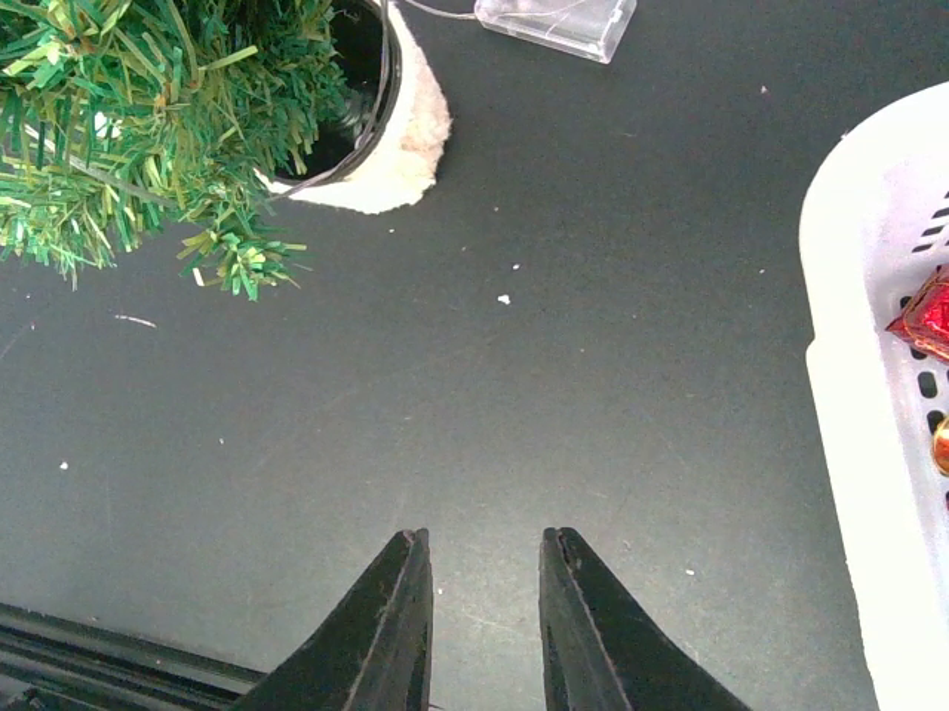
If the shiny red gift-box ornament were moved farther out on its current side of the gripper, which way would it go in the image, left or right?
right
Which direction, left or right, in the camera's frame, would you tell someone to slide the shiny red gift-box ornament so it sits level with the gripper side to side?
left
Someone directly in front of the camera, looking back at it, wants to face the white perforated plastic basket @ (875,221). Should they turn right or left?
left
